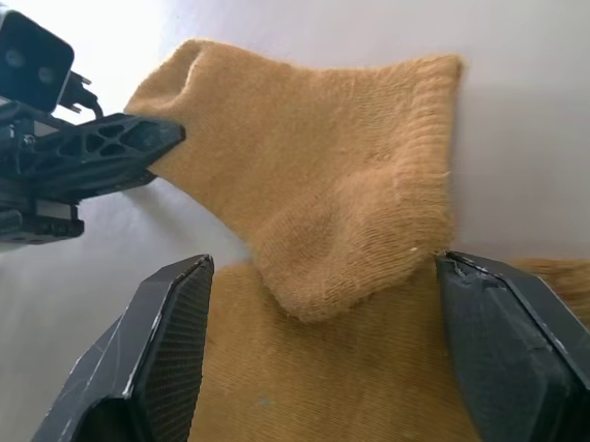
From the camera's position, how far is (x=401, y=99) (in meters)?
0.12

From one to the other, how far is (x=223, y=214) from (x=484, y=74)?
0.334ft

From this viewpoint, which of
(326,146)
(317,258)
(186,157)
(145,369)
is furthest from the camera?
(186,157)

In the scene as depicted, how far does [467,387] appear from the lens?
0.08 metres

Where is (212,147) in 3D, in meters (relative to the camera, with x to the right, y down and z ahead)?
(-0.033, -0.030, 0.165)

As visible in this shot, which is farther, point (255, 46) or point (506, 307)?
point (255, 46)

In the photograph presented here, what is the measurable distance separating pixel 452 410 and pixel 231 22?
0.23m

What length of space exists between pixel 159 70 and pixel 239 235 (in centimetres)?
9.4

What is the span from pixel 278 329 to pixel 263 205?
0.04 metres

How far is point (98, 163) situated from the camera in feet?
0.56

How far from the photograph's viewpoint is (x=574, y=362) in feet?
0.20

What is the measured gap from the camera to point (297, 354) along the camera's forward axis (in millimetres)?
113

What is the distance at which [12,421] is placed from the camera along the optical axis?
225 mm

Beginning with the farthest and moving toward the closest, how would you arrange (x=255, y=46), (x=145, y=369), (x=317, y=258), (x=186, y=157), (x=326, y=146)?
(x=255, y=46) → (x=186, y=157) → (x=326, y=146) → (x=317, y=258) → (x=145, y=369)

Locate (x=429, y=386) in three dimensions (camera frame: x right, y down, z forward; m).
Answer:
(0.031, 0.038, 0.093)

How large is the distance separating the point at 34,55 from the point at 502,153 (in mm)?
215

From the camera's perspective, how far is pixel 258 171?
152 mm

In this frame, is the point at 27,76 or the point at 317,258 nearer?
the point at 317,258

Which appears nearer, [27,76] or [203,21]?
[27,76]

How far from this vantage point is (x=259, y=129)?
158 millimetres

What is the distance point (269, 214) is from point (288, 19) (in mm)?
121

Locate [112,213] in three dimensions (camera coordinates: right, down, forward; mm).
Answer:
(-107, -4, 236)

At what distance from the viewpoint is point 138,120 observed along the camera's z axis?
169mm
